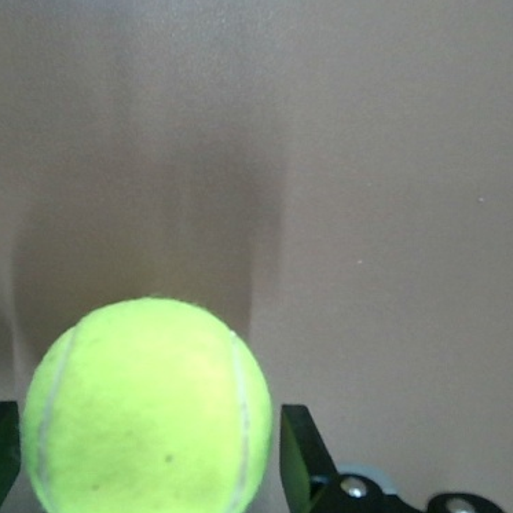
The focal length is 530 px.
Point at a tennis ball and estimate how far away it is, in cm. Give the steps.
Location: (147, 420)
Opposite edges: (22, 428), (271, 428)
Apparent size = 271 - 22 = 249 px
True size ≈ 6.3 cm
Distance = focal length * true size / apparent size = 530 * 6.3 / 249 = 13.4 cm
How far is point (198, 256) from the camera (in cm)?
17.1
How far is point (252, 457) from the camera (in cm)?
13.0
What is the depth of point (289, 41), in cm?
16.4
